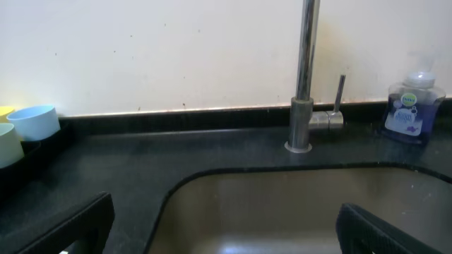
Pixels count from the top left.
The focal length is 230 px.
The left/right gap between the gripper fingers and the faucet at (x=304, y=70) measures 10.3 cm to the right.
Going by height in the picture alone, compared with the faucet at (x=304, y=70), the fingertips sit lower.
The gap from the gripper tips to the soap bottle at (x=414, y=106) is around 39.3 cm.
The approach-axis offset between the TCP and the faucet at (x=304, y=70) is 28.8 cm.
